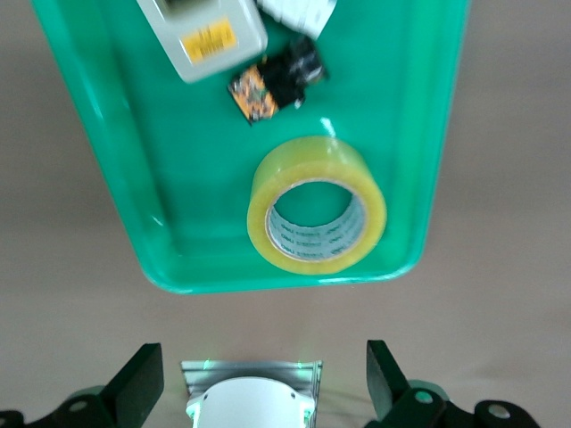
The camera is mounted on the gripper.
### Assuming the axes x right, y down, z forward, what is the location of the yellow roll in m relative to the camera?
[0.028, 0.029, 0.310]

